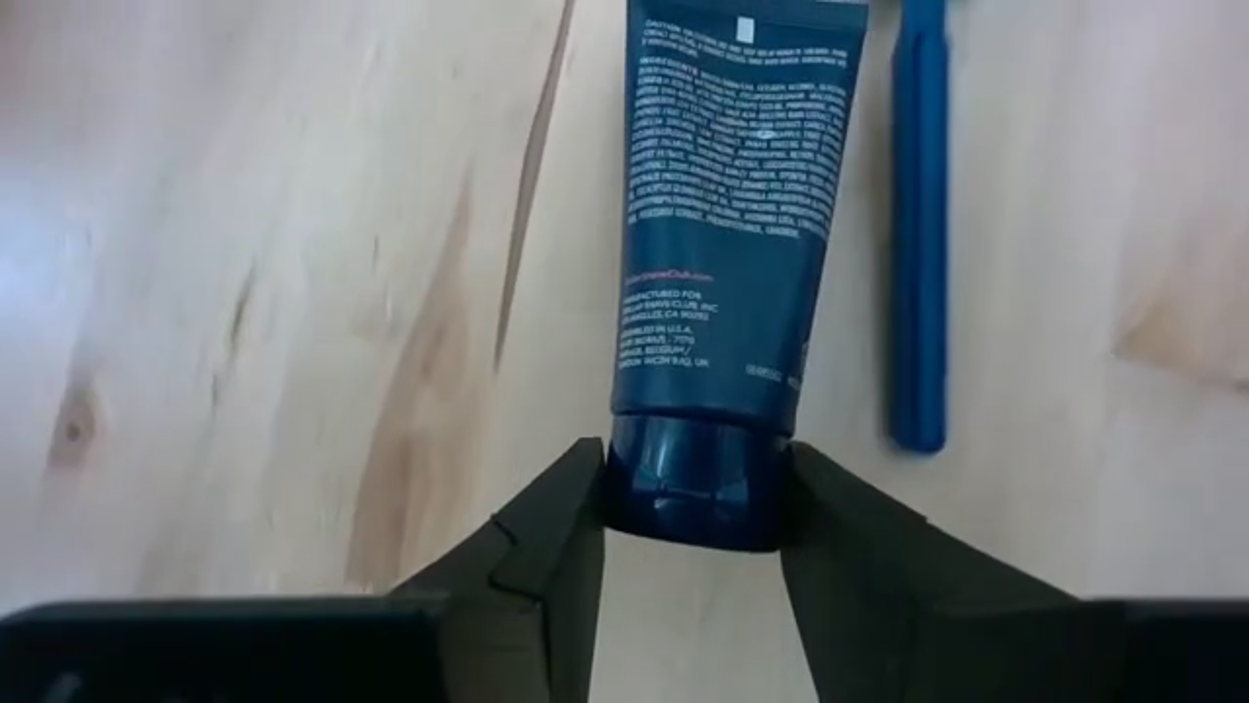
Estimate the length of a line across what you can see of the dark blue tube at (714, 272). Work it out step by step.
True span ~ 3.1 cm
Edge pixels: (622, 269), (821, 277)
Apparent span = sqrt((821 - 622)**2 + (277 - 269)**2) = 199 px
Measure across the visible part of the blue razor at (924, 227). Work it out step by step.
True span ~ 1.1 cm
Edge pixels: (893, 227), (948, 227)
Apparent span = 948 - 893 = 55 px
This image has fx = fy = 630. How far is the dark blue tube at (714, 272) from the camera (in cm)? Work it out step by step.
Depth = focal length * true span / apparent span = 630 * 3.1 / 199 = 9.8 cm
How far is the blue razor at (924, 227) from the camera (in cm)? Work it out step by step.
Depth = focal length * true span / apparent span = 630 * 1.1 / 55 = 12.6 cm
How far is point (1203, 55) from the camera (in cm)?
15.2
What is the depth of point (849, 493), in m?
0.084
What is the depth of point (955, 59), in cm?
15.5
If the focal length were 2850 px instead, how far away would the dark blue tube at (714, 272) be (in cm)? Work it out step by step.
Depth = focal length * true span / apparent span = 2850 * 3.1 / 199 = 44.4 cm
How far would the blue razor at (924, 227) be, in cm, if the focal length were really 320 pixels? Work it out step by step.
Depth = focal length * true span / apparent span = 320 * 1.1 / 55 = 6.4 cm
